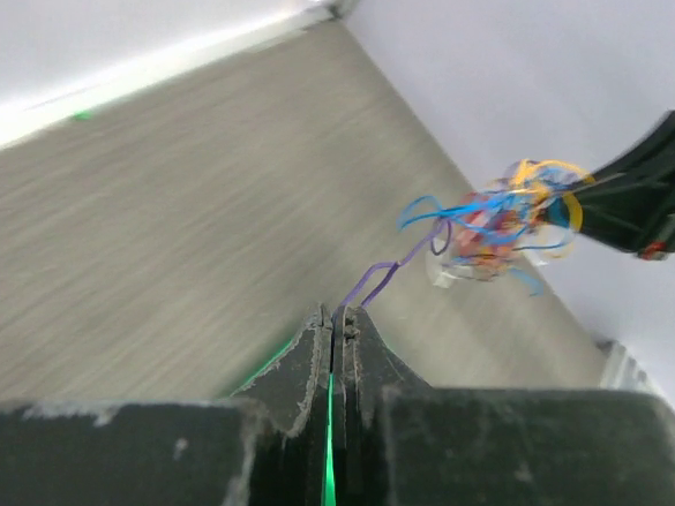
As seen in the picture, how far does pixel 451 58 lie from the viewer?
0.747 m

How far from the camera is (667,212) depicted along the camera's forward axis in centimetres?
35.5

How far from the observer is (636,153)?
0.368 metres

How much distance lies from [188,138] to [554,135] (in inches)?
20.21

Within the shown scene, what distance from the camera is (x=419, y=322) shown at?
2.063ft

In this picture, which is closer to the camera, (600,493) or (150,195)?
(600,493)

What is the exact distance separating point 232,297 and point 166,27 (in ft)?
0.983

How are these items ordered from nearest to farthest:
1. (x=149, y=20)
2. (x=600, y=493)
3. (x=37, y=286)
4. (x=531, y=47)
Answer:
(x=600, y=493), (x=37, y=286), (x=149, y=20), (x=531, y=47)

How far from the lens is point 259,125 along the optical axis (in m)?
0.612

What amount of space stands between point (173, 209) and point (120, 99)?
13.4 centimetres

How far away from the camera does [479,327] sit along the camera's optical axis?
681 millimetres

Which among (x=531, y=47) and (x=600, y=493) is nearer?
(x=600, y=493)

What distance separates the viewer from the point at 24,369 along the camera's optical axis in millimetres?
399

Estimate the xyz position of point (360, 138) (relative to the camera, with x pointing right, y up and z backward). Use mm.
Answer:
(33, 160, -697)

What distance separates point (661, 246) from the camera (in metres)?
0.371

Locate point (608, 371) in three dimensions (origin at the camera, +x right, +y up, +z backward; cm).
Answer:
(44.2, -19.3, -79.6)

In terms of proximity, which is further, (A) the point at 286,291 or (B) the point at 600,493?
(A) the point at 286,291

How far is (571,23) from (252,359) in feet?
1.890

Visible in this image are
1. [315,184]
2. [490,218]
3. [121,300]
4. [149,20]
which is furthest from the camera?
[315,184]

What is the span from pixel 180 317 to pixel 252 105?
0.285m

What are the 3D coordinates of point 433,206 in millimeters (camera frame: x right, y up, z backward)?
(140, 67, -723)

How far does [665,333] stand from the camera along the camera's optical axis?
2.575 ft

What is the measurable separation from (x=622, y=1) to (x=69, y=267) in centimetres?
68.0
